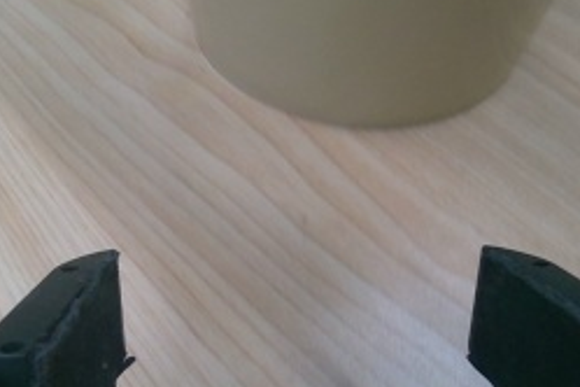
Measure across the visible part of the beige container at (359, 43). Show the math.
Actual span ≈ 11.3 cm
Edge pixels: (201, 44), (527, 44)
Apparent span = 527 - 201 = 326 px
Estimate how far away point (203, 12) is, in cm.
17.6
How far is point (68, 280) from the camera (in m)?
0.082
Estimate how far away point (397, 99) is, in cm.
16.4
